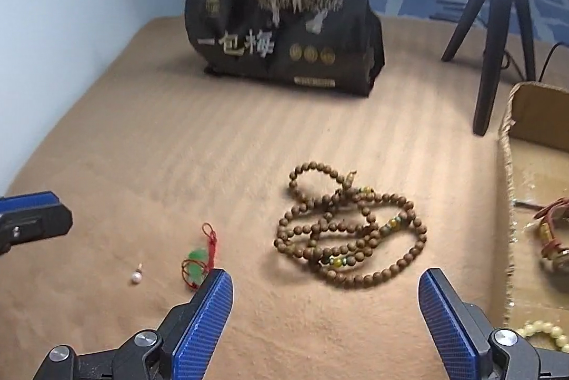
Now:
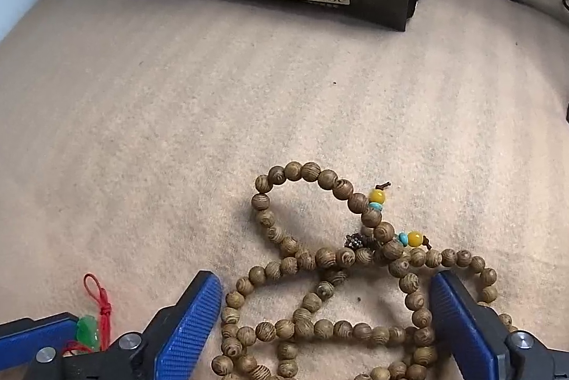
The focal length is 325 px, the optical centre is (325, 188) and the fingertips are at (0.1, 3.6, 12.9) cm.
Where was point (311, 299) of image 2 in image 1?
[322, 220]
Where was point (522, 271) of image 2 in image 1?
[430, 204]
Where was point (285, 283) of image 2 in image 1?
[308, 215]
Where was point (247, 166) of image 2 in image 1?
[288, 169]
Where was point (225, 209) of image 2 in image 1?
[278, 188]
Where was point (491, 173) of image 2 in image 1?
[411, 162]
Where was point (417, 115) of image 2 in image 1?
[371, 140]
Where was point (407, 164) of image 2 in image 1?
[366, 162]
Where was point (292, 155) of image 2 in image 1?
[308, 161]
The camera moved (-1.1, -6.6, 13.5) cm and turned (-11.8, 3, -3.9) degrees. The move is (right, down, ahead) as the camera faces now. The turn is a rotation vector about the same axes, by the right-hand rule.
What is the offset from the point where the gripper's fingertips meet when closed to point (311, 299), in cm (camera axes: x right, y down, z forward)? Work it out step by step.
In image 1: (322, 220)
Lens distortion: small
Without the rotation = (322, 220) rotated by (11.8, -3, 3.9) degrees = (305, 152)
Shift in y = 152 - 299 = -147 px
Pixels from centre = 152 - 188 = -36 px
Depth = (focal length * move down - pixels from centre * move ahead) / shift = (325 * (-6.6) - (-36) * 13.5) / (-147) = (-2145 - (-486)) / (-147) = -1659 / (-147) = 11.3 cm
Right of the camera ≈ -0.5 cm
Down from the camera ≈ 4.0 cm
From the fingertips = (right, down, depth) - fingertips = (-0.5, 4.0, 11.3) - (0.1, 3.6, 12.9) = (-0.6, 0.4, -1.6) cm
Between the fingers? yes
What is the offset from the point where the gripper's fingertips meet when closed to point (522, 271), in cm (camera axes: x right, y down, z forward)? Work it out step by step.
In image 1: (430, 204)
Lens distortion: too large to triangulate
Estimated depth ≈ 11.0 cm
Right of the camera ≈ 7.9 cm
Down from the camera ≈ 3.3 cm
From the fingertips = (right, down, depth) - fingertips = (7.9, 3.3, 11.0) - (0.1, 3.6, 12.9) = (7.8, -0.3, -1.9) cm
Between the fingers? no
